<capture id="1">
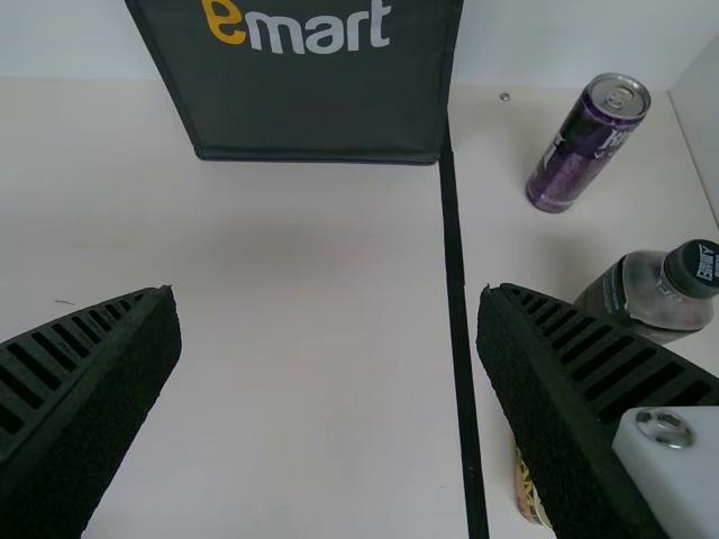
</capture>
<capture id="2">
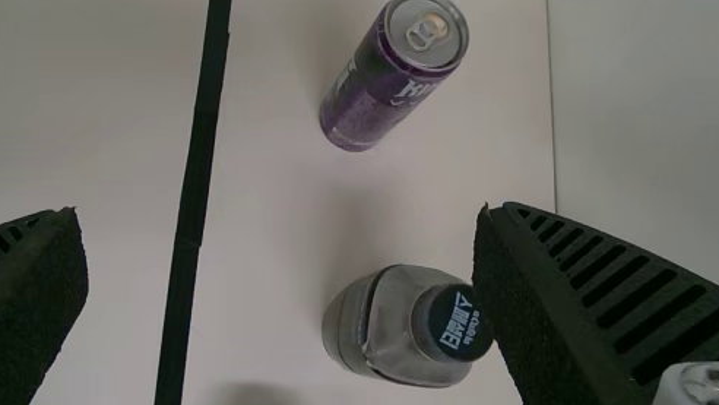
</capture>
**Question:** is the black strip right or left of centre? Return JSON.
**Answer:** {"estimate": "left"}

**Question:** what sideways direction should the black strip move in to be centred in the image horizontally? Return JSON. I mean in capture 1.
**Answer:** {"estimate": "left"}

